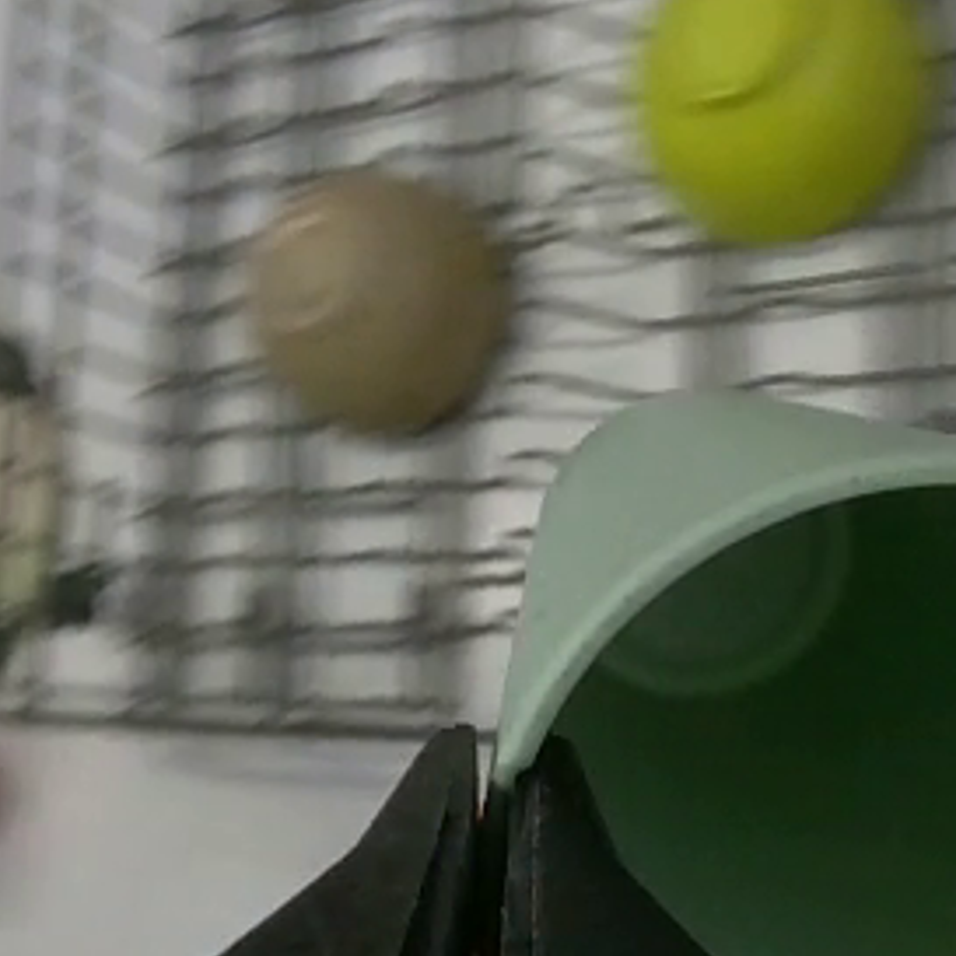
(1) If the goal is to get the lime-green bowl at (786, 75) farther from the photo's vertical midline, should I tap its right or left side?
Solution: left
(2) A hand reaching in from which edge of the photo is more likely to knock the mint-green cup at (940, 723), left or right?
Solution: right
